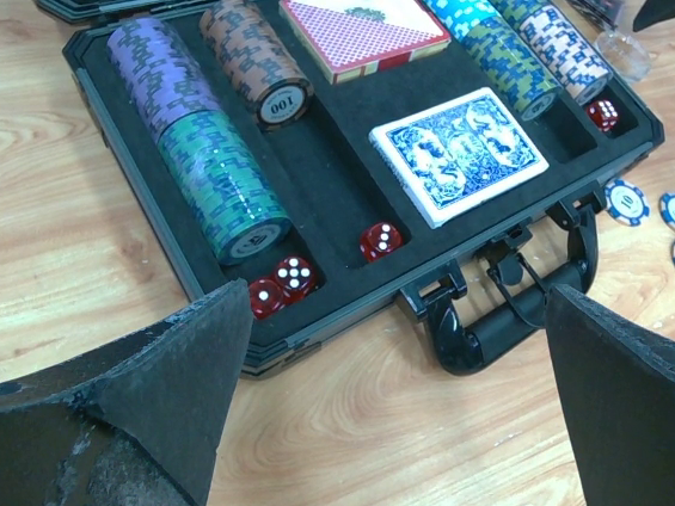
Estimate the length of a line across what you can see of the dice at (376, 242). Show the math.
Real span ≈ 2.1 cm
Endpoints: (362, 252), (396, 229)
Span in pixels = √((396 − 362)² + (252 − 229)²) = 41 px
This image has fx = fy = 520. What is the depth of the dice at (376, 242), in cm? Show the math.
Depth = focal length × real span ÷ span in pixels = 520 × 2.1 ÷ 41 = 26.6 cm
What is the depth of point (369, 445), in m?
0.268
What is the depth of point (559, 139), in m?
0.357
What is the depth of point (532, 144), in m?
0.314
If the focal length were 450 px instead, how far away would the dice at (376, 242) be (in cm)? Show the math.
Depth = focal length × real span ÷ span in pixels = 450 × 2.1 ÷ 41 = 23.0 cm
